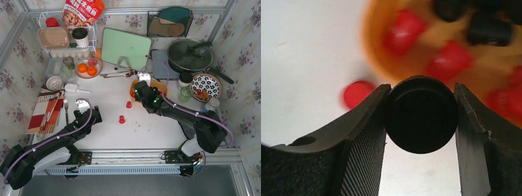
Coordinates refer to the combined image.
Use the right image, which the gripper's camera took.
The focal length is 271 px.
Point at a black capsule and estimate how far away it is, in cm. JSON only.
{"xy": [420, 117], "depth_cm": 12.3}
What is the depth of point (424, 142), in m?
0.13
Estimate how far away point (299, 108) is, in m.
0.28
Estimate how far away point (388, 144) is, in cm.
27.1
